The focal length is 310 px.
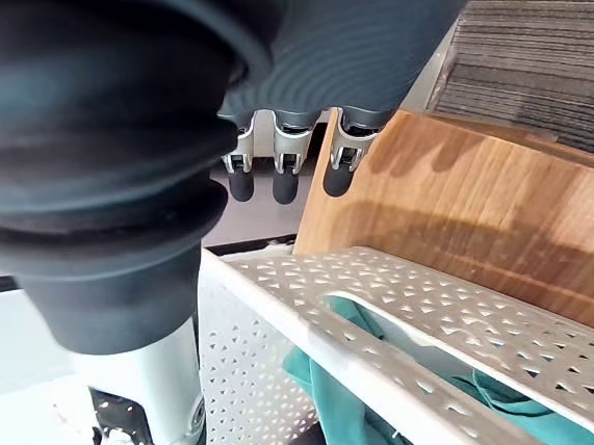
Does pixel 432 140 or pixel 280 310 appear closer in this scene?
pixel 280 310

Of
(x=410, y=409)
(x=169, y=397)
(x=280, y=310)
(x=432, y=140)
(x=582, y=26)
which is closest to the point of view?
(x=169, y=397)

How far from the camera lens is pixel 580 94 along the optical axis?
47.1 centimetres

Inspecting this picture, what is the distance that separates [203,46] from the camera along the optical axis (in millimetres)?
46

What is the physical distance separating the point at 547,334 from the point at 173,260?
18.7cm

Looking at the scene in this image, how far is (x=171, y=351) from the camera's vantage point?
6.8cm

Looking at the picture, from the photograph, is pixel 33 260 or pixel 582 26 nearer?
pixel 33 260

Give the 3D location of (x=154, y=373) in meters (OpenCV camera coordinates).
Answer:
(-0.031, 0.032, 0.065)

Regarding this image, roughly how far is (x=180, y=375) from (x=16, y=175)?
5.4 cm

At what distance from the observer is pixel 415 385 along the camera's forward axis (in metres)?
0.113

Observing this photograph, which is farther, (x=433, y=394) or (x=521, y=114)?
(x=521, y=114)

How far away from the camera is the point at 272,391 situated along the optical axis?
289mm

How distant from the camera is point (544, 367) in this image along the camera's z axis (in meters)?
0.131

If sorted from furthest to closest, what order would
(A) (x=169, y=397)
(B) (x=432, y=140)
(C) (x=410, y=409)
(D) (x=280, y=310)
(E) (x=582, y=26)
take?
(E) (x=582, y=26) → (B) (x=432, y=140) → (D) (x=280, y=310) → (C) (x=410, y=409) → (A) (x=169, y=397)

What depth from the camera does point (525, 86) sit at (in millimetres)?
524

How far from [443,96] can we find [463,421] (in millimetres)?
661

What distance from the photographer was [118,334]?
58 mm

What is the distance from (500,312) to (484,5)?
23.18 inches

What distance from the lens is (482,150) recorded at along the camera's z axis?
222mm

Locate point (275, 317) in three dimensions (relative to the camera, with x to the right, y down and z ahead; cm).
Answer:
(-1.1, 4.8, 15.8)

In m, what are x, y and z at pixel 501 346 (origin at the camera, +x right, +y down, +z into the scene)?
(0.093, 0.057, 0.147)

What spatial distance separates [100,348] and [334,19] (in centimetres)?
7.3

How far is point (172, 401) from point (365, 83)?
0.285 feet
